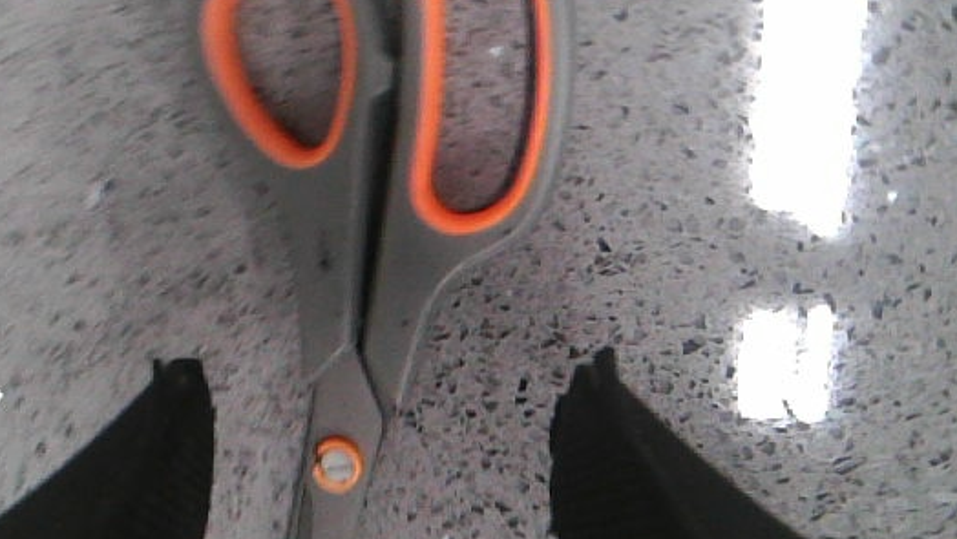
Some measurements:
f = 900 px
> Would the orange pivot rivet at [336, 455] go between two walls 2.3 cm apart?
Yes
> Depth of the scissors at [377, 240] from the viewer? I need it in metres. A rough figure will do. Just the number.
0.18
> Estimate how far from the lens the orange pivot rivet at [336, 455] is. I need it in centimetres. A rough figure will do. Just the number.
19
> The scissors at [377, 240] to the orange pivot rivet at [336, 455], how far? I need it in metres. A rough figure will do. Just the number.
0.05
